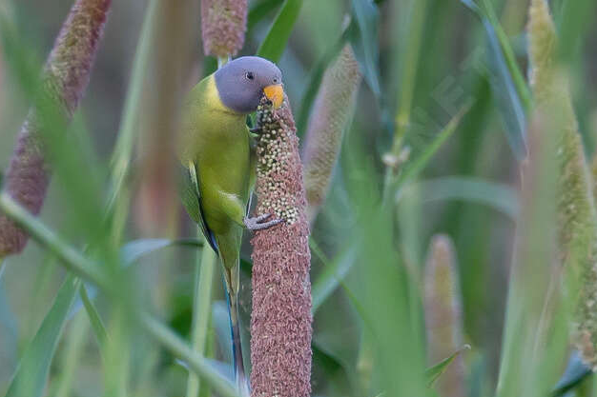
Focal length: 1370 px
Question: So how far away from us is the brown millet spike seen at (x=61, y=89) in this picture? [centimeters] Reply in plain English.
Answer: About 98.9 cm from the camera.

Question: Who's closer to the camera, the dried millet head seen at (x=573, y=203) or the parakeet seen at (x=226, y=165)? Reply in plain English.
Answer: It's the dried millet head.

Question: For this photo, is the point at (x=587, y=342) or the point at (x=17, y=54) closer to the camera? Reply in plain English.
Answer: The point at (x=17, y=54) is in front.

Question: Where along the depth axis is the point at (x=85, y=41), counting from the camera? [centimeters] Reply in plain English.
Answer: The point at (x=85, y=41) sits about 98.6 cm away.

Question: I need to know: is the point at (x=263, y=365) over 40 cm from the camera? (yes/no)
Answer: yes

